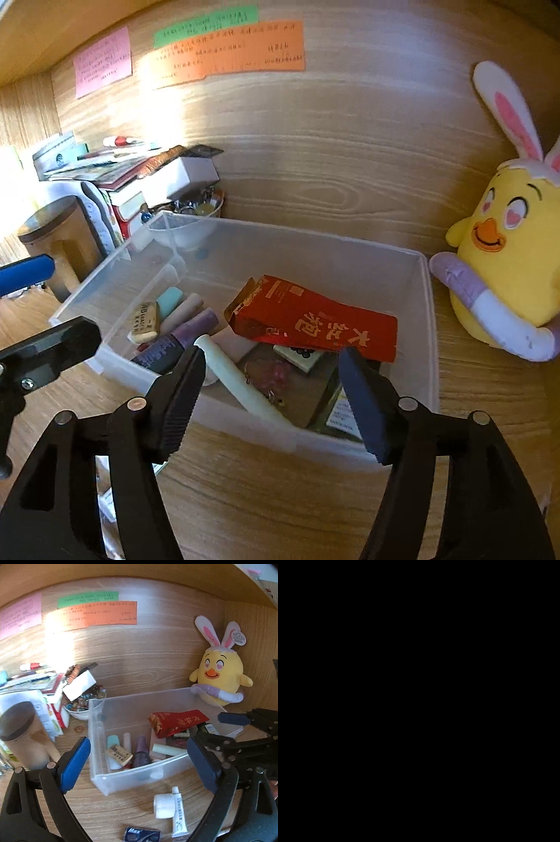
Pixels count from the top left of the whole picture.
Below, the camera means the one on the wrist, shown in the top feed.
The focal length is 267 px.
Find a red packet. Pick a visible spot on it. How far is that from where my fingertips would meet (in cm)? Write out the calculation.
Where the fingertips would meet: pixel (272, 359), depth ≈ 12.9 cm
Red packet: pixel (314, 319), depth ≈ 20.3 cm
Ahead = object depth − fingertip depth = 20.3 − 12.9 = 7.4 cm
Right of the fingertips ≈ 3.3 cm
Down from the fingertips ≈ -1.1 cm
Distance = √(ahead² + right² + down²) = √(7.4² + 3.3² + (-1.1)²) = 8.2 cm
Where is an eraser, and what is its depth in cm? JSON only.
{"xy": [145, 321], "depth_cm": 21.0}
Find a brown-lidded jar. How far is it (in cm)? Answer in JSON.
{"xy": [56, 241], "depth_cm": 21.4}
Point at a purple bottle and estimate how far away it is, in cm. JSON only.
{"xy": [185, 338], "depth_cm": 20.4}
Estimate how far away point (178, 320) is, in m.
0.228
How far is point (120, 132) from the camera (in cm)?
31.7
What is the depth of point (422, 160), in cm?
23.3
